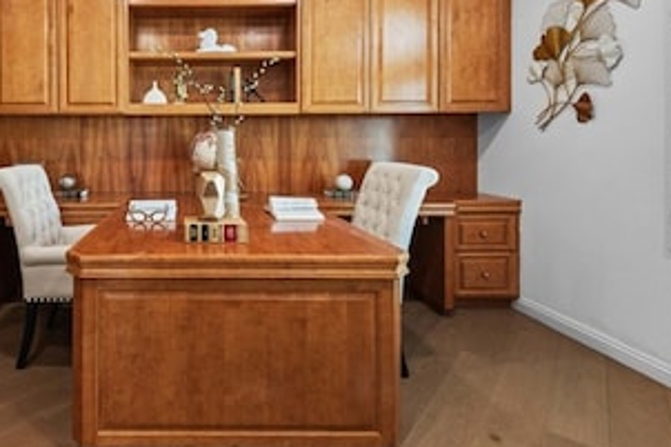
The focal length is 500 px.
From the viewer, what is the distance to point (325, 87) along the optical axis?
3.54m

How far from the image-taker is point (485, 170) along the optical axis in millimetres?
4232

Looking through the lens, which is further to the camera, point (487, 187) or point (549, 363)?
point (487, 187)

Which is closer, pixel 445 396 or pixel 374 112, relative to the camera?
pixel 445 396

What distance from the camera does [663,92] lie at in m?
2.87

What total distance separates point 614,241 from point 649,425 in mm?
974

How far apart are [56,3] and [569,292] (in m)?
3.71

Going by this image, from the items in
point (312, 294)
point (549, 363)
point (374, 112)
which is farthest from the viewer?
point (374, 112)

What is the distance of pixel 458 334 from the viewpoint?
3.42 metres

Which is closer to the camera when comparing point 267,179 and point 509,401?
point 509,401

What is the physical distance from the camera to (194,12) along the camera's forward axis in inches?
135

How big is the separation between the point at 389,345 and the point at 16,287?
9.11ft

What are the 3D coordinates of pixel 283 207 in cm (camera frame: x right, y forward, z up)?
(-30, 255, 9)

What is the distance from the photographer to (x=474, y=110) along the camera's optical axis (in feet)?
12.6

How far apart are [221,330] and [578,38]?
2.71 m

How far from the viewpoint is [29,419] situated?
1900 millimetres

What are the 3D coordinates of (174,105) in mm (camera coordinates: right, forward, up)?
(-1136, 3248, 830)

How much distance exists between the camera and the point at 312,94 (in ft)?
11.5

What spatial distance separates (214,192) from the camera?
1.89 metres

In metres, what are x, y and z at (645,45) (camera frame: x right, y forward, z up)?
(1.43, 2.91, 0.92)

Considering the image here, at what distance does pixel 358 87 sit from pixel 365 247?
1979 mm

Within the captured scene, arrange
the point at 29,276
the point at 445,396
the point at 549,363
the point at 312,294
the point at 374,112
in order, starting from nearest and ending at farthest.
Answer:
the point at 312,294 → the point at 29,276 → the point at 445,396 → the point at 549,363 → the point at 374,112

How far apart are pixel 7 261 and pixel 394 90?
3.04 m
